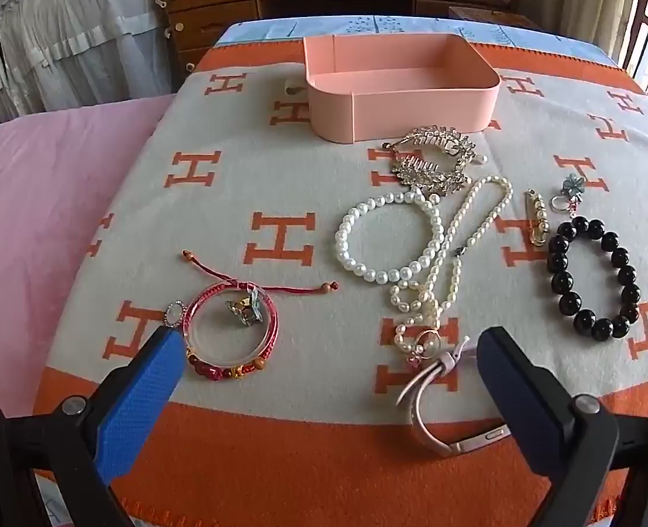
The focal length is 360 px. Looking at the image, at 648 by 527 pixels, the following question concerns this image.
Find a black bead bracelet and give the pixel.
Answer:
(594, 279)

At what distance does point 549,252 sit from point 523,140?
0.408 ft

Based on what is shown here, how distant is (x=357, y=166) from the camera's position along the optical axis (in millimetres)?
269

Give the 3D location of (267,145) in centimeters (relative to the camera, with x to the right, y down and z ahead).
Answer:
(-4.8, -9.8, 29.1)

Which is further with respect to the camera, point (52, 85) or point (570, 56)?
point (52, 85)

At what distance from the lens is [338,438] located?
168mm

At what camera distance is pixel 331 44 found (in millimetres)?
317

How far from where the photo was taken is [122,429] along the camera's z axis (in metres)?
0.070

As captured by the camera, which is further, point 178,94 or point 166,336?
point 178,94

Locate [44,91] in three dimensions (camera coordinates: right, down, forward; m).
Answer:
(-1.156, -0.651, 1.013)

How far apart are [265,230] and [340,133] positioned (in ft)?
0.324

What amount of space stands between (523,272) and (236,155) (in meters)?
0.239

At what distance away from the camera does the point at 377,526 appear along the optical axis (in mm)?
140

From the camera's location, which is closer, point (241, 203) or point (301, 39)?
point (241, 203)

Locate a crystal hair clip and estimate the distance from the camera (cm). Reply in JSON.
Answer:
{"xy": [432, 163], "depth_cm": 26.3}

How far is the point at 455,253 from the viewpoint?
220mm

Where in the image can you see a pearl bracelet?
(389, 232)

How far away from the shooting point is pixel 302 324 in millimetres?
204

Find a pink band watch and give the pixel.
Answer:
(436, 403)

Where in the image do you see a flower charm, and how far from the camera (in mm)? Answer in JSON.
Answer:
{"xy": [570, 192], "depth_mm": 235}

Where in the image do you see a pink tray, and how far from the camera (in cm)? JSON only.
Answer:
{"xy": [400, 109], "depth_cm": 24.9}

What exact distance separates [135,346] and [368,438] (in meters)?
0.147

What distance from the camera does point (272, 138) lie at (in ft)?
0.972
